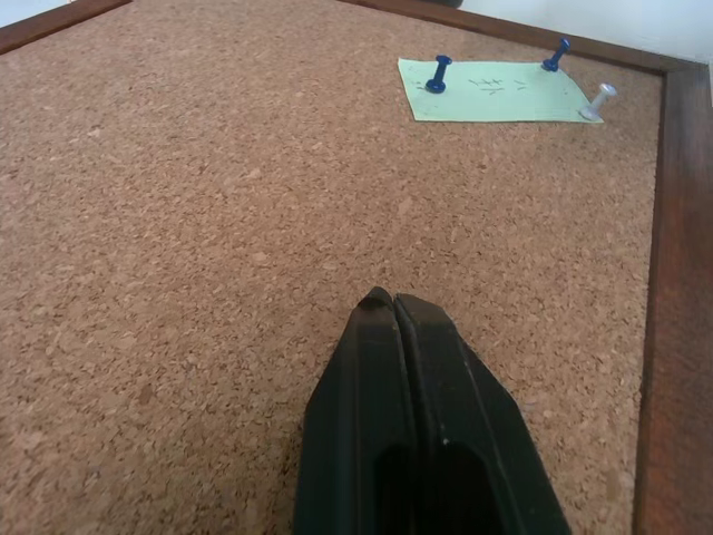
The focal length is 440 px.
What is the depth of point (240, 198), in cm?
13.0
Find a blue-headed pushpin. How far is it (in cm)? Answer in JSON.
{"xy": [435, 84], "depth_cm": 17.8}
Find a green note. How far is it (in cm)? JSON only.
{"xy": [486, 91], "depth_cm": 17.9}
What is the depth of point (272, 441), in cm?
8.6
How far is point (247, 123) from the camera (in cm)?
15.6
